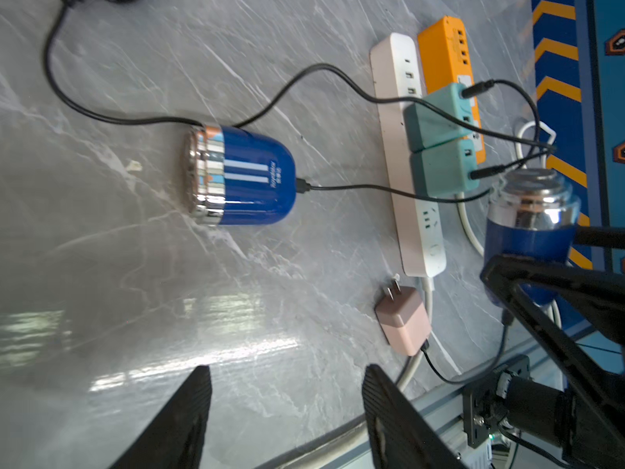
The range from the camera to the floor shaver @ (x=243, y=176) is 6 in.
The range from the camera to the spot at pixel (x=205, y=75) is 7 in.
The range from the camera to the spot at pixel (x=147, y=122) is 6 in.
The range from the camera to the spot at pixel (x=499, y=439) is 16 in.
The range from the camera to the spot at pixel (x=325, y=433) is 9 in.
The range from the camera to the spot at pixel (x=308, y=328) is 8 in.
